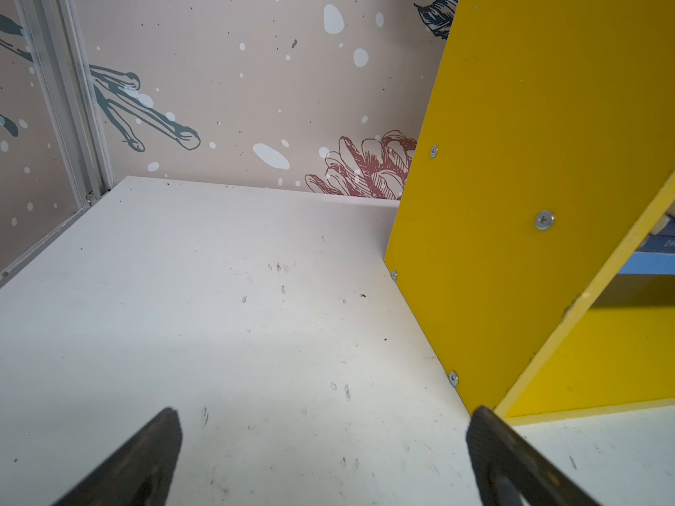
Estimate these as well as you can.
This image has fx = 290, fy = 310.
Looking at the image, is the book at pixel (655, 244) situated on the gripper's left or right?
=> right
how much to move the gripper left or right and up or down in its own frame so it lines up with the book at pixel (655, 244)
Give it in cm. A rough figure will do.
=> right: 16 centimetres, then up: 3 centimetres
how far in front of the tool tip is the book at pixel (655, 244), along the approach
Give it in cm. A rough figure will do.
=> approx. 6 centimetres
